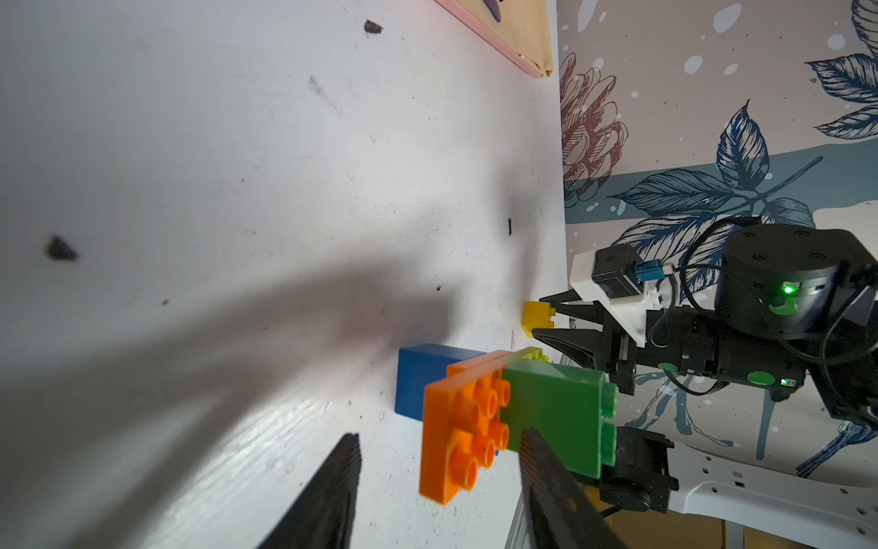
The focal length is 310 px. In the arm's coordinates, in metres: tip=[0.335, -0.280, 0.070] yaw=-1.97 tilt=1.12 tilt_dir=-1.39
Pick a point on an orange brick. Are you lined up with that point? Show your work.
Orange brick: pixel (456, 427)
Going straight down, the gripper lands at: (437, 442)
Gap right in the image ≈ 0.005 m
Gap up in the image ≈ 0.004 m
Image right, in the arm's axes = (cos(yaw), sin(yaw)) = (cos(-1.97), sin(-1.97)) = (-0.389, -0.921)
Image up, in the arm's axes = (-sin(yaw), cos(yaw)) = (0.921, -0.389)
Move = gap right × image right + gap up × image up = 0.005 × (-0.389, -0.921) + 0.004 × (0.921, -0.389) = (0.002, -0.006) m
Goal = tip + move = (0.335, -0.280) + (0.002, -0.006) = (0.337, -0.286) m
Length of the move = √(0.002² + (-0.006)²) = 0.006 m
Lined up (within 0.02 m)? 0.006 < 0.02, so yes
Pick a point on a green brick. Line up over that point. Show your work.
Green brick: pixel (554, 414)
Going straight down, the gripper lands at: (437, 442)
Gap right in the image ≈ 0.043 m
Gap up in the image ≈ -0.001 m
Image right, in the arm's axes = (cos(yaw), sin(yaw)) = (cos(-1.97), sin(-1.97)) = (-0.389, -0.921)
Image up, in the arm's axes = (-sin(yaw), cos(yaw)) = (0.921, -0.389)
Move = gap right × image right + gap up × image up = 0.043 × (-0.389, -0.921) + (-0.001) × (0.921, -0.389) = (-0.018, -0.039) m
Goal = tip + move = (0.335, -0.280) + (-0.018, -0.039) = (0.317, -0.319) m
Length of the move = √((-0.018)² + (-0.039)²) = 0.043 m
Lined up before moving (within 0.02 m)? 0.043 ≥ 0.02, so no
